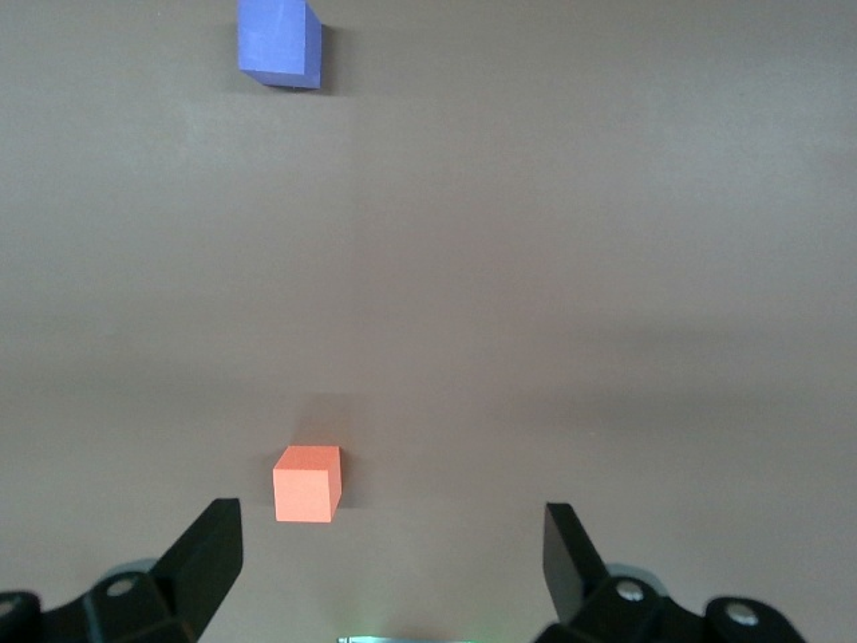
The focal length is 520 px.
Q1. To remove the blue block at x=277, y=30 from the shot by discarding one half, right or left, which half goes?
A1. left

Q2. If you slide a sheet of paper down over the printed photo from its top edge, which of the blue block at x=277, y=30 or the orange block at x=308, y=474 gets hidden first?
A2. the blue block

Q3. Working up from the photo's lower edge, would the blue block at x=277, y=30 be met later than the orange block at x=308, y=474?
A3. yes

